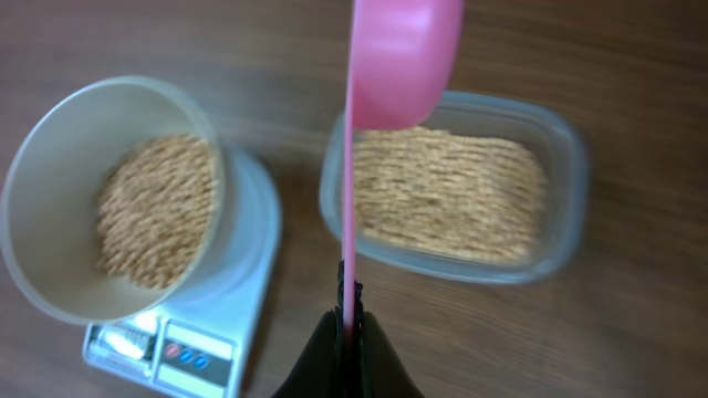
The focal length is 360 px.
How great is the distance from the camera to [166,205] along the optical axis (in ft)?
0.925

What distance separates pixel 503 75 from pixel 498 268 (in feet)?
0.587

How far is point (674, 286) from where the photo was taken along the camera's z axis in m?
0.260

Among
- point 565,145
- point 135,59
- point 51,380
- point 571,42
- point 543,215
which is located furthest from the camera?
point 135,59

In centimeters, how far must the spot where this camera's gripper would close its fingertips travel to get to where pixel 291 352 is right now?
23.2

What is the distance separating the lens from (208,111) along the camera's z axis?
14.04 inches

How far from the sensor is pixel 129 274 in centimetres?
28.5

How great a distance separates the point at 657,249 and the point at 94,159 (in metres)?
0.448

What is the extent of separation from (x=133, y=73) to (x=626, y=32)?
0.471 meters

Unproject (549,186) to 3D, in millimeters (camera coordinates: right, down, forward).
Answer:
(139, -8, 249)

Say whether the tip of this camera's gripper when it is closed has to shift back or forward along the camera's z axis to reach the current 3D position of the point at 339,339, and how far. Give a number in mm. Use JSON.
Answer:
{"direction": "back", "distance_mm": 20}

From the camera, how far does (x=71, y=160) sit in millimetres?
281

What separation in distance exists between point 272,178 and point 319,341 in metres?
0.270

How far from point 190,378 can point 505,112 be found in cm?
32.0

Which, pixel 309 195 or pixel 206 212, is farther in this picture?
pixel 309 195

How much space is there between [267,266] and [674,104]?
0.351 meters

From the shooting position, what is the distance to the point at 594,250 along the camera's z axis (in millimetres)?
273

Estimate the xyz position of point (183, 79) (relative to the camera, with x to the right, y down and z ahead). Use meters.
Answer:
(-0.173, -0.124, 0.369)

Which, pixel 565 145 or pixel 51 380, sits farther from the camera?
pixel 51 380

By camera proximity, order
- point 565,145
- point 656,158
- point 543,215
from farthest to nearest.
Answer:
1. point 656,158
2. point 543,215
3. point 565,145

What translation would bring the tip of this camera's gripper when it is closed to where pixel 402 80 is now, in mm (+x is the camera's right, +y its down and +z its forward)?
(17, -74, 23)

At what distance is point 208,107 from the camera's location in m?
0.357

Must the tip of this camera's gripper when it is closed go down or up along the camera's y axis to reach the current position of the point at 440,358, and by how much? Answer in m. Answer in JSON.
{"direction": "down", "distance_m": 0.091}

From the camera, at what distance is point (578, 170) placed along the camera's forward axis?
220 mm

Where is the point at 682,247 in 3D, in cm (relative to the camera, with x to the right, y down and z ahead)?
(24.6, 3.6, 26.3)

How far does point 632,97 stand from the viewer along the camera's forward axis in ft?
0.941

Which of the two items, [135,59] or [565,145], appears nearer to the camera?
[565,145]
